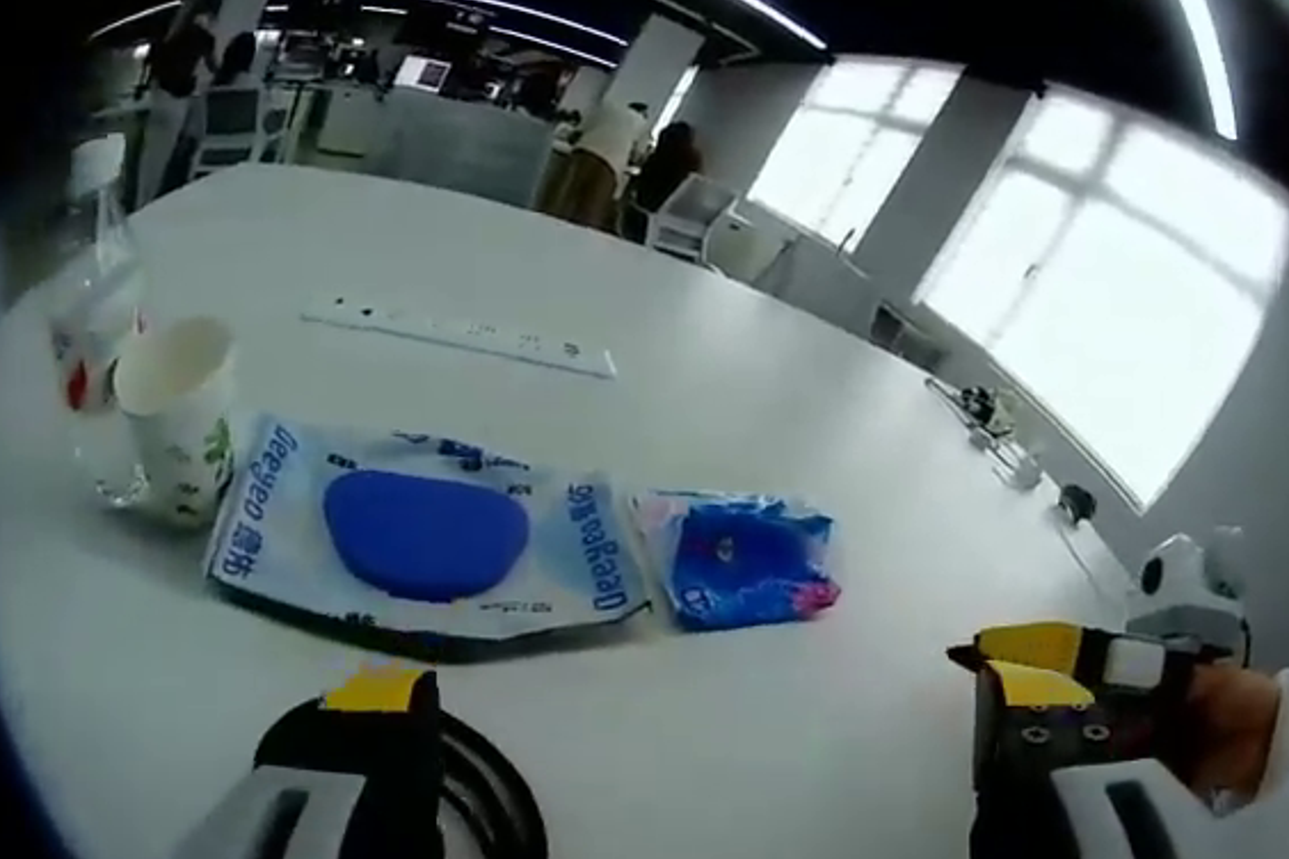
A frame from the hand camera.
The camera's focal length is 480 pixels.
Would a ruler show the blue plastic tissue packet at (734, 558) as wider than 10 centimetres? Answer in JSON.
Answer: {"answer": false}
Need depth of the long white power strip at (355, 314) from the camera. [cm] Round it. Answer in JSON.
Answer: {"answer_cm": 31}
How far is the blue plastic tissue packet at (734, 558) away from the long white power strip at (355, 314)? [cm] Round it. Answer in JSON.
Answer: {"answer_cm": 37}
